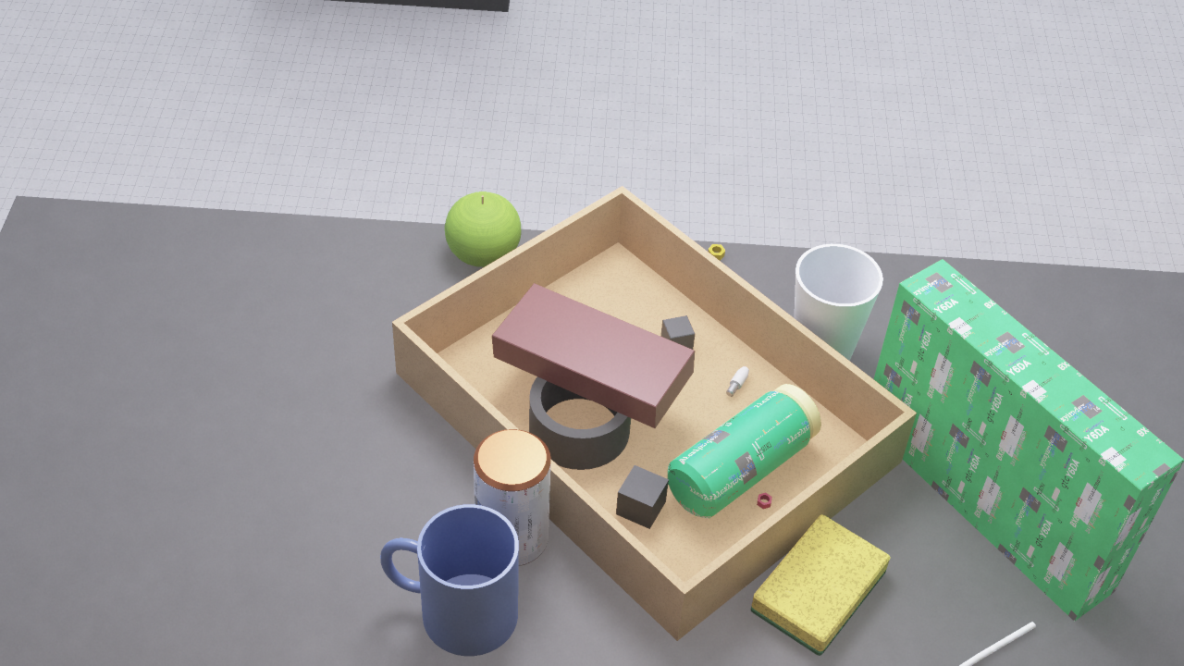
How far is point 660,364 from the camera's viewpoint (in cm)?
144.1

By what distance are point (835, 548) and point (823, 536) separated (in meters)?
0.02

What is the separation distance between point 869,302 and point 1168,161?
161.6 centimetres

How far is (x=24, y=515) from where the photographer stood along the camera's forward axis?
140.8 cm

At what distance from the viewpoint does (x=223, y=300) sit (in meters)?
1.59

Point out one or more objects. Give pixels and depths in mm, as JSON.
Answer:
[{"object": "can", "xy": [516, 486], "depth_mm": 1303}, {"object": "sponge", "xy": [820, 585], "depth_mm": 1361}]

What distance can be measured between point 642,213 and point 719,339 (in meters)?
0.15

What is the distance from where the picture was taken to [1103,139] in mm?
2890

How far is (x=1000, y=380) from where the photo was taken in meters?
1.32

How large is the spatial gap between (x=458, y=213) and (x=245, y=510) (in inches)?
14.98

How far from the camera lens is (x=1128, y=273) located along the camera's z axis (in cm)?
167.3

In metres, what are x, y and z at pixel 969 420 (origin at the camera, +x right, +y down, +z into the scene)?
(0.335, 0.077, 1.376)

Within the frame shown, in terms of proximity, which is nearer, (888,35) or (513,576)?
(513,576)

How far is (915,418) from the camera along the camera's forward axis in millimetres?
1443

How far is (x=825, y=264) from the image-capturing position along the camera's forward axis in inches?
60.39

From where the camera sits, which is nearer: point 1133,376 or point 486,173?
point 1133,376

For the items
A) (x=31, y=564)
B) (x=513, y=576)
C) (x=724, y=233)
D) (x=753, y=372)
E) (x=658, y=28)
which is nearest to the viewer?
(x=513, y=576)

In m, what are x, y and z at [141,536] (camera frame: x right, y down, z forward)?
(-0.406, 0.183, 1.398)
